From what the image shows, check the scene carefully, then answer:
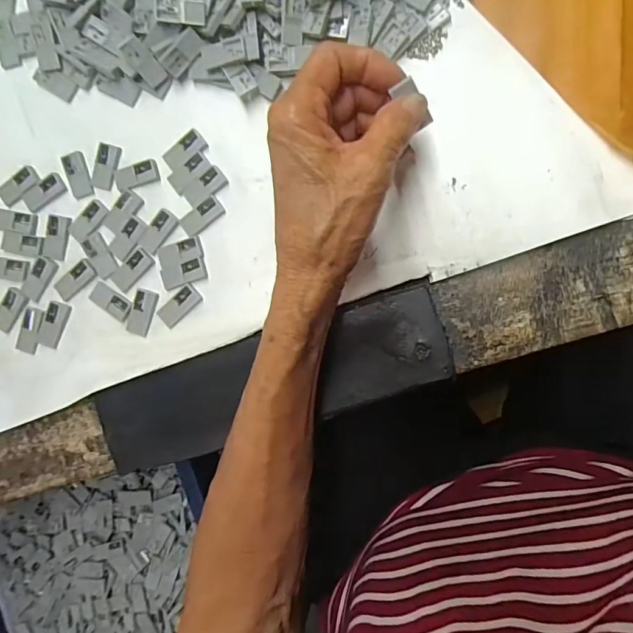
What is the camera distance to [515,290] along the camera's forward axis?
0.840 feet

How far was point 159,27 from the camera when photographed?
0.868 ft

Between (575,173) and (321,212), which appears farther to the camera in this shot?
(575,173)

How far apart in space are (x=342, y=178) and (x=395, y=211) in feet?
0.272

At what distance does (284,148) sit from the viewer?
191 millimetres

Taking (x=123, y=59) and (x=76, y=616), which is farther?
(x=76, y=616)

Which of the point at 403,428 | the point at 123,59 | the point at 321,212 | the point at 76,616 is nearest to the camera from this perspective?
the point at 321,212

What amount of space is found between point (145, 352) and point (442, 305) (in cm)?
18.6

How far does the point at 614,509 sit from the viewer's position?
257 millimetres

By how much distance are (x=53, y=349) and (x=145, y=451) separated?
0.293 ft

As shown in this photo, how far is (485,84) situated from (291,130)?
137 millimetres

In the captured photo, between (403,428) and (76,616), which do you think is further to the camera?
(76,616)

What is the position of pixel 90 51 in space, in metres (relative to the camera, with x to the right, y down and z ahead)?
(-0.139, -0.165, 0.278)

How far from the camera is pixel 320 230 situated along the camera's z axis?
19.0 centimetres

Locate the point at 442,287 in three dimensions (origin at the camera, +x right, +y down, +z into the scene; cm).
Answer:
(7.6, -1.8, 26.2)

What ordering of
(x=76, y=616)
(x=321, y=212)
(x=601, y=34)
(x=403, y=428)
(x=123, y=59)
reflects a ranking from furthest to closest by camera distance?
(x=76, y=616)
(x=403, y=428)
(x=123, y=59)
(x=601, y=34)
(x=321, y=212)

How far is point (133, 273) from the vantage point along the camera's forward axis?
29.3 centimetres

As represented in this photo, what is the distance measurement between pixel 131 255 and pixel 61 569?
0.391m

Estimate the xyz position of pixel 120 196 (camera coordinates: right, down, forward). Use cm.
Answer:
(-12.4, -7.7, 29.3)

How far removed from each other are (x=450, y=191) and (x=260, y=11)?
0.155m

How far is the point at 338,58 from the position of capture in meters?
0.197

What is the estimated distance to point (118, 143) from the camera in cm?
29.1

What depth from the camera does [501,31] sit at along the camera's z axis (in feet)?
0.802
